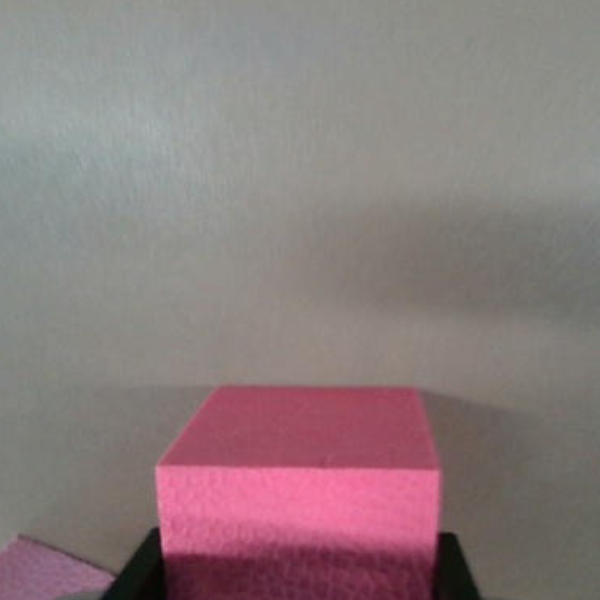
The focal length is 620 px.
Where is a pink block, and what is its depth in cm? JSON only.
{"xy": [299, 492], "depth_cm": 13.4}
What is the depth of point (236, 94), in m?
0.171
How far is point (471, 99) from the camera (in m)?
0.168
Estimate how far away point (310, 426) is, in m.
0.159
